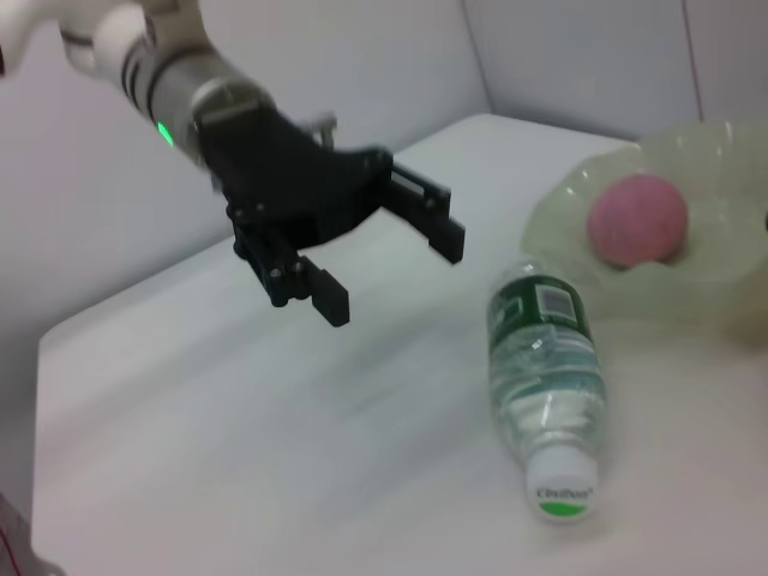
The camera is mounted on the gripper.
For this image, determine the depth of the bottle. Use millimetres. Number only.
=> 374
To grasp the bottle, what opening width is needed? Use millimetres. Number only.
=> 58
